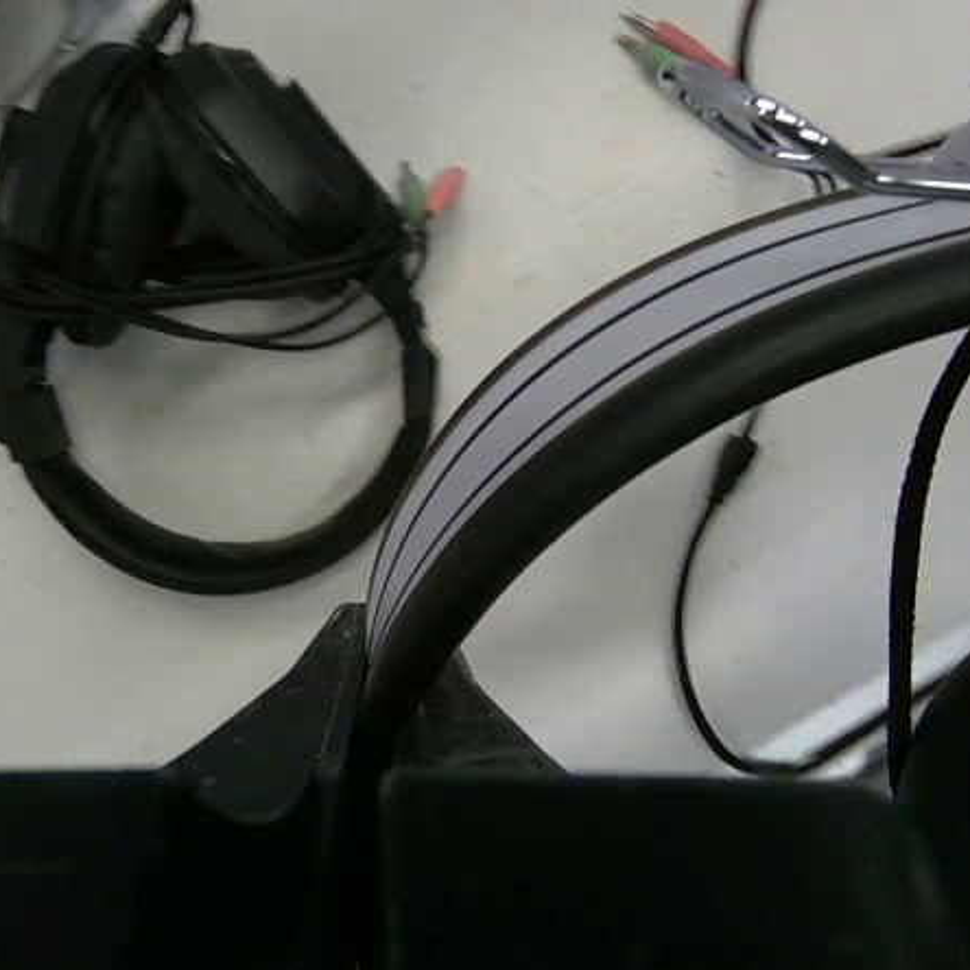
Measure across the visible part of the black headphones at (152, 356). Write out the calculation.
True size ≈ 15.5 cm
Edges: (22, 468), (368, 173)
Size in the image = √((368 - 22)² + (468 - 173)²) = 455 px
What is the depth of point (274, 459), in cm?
33.7
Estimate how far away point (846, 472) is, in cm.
33.8
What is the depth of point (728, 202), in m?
0.327
